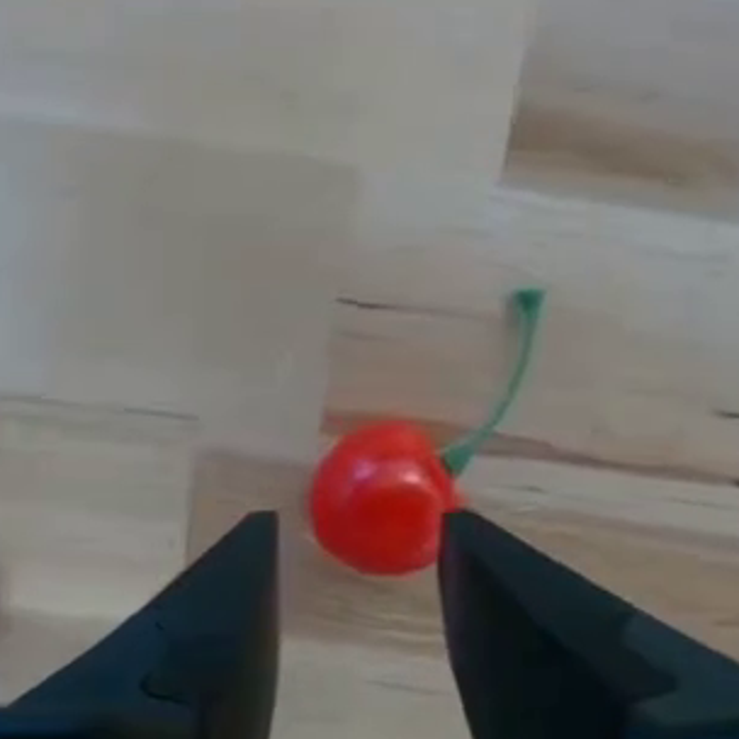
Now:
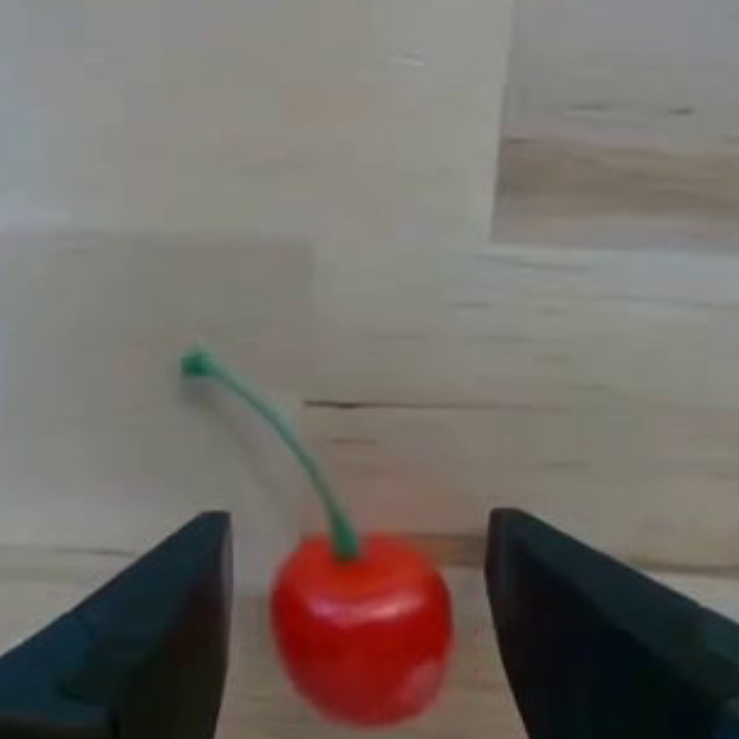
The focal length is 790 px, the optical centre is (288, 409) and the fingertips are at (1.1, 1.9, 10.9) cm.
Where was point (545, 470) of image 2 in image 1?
[519, 374]
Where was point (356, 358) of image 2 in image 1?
[381, 268]
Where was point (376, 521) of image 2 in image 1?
[381, 404]
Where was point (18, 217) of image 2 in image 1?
[122, 123]
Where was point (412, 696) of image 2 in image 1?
[412, 554]
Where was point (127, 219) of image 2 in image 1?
[210, 136]
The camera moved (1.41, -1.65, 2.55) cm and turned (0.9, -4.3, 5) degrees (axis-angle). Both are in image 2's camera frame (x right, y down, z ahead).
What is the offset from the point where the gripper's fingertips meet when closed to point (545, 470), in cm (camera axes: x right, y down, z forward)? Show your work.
In image 1: (519, 374)
Lens distortion: small
With the camera's turn undone = (519, 374) rotated by (-0.9, 4.3, -5) degrees = (581, 363)
Disparity in y = 363 - 470 = -107 px
Pixels from centre = 363 - 409 = -46 px
Depth = (focal length * move down - pixels from centre * move ahead) / disparity = (790 * (-1.65) - (-46) * 2.55) / (-107) = (-1303.5 - (-117.3)) / (-107) = -1186.2 / (-107) = 11.1 cm
Right of the camera = (x - centre x) * depth / focal length = (545 - 288) * 11.1 / 790 = 3.6 cm
Down from the camera = (y - centre y) * depth / focal length = (470 - 409) * 11.1 / 790 = 0.9 cm
Offset = (right, down, depth) - fingertips = (3.6, 0.9, 11.1) - (1.1, 1.9, 10.9) = (2.5, -1.0, 0.2) cm
If I closed now, would that point be between the fingertips? maybe
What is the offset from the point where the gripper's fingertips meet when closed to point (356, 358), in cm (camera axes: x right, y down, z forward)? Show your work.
In image 1: (381, 268)
Lens distortion: small
With the camera's turn undone = (381, 268) rotated by (-0.9, 4.3, -5) degrees = (429, 269)
Disparity in y = 269 - 358 = -89 px
Pixels from centre = 269 - 409 = -140 px
Depth = (focal length * move down - pixels from centre * move ahead) / disparity = (790 * (-1.65) - (-140) * 2.55) / (-89) = (-1303.5 - (-357)) / (-89) = -946.5 / (-89) = 10.6 cm
Right of the camera = (x - centre x) * depth / focal length = (356 - 288) * 10.6 / 790 = 0.9 cm
Down from the camera = (y - centre y) * depth / focal length = (358 - 409) * 10.6 / 790 = -0.7 cm
Offset = (right, down, depth) - fingertips = (0.9, -0.7, 10.6) - (1.1, 1.9, 10.9) = (-0.2, -2.6, -0.3) cm
If I closed now, would that point be between the fingertips? no
